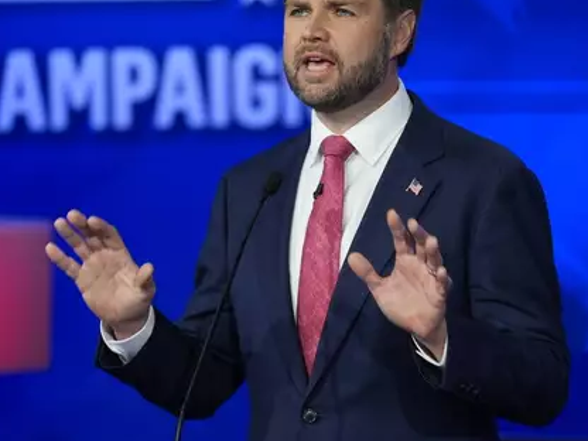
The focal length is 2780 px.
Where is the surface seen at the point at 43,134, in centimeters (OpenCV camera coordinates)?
(-75, -26, 833)

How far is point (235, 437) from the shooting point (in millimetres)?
8173

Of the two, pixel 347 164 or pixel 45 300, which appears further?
pixel 45 300

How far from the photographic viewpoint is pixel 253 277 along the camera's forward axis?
513 cm

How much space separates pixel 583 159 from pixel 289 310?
2941mm

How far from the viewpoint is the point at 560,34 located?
782 centimetres

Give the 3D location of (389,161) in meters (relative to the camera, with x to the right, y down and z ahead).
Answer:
(0.17, -0.11, 5.09)

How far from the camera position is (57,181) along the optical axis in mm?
8287

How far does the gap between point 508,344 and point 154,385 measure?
2.53 feet

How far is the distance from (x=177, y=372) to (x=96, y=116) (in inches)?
130

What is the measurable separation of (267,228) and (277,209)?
53 mm

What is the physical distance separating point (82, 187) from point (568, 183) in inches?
58.5

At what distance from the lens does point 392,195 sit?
499 cm

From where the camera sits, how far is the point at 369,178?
5.16 m

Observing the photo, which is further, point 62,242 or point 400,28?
point 62,242

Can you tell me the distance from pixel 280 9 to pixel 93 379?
1.23m

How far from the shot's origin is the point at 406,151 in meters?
5.11

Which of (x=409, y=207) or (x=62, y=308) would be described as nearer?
(x=409, y=207)

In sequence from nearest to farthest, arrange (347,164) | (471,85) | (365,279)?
(365,279) < (347,164) < (471,85)

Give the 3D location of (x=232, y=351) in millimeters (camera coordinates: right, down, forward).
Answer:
(-119, 252, 5368)

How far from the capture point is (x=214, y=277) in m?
5.42

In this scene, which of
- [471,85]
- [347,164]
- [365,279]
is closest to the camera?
[365,279]

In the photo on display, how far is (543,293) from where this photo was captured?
4.88 metres
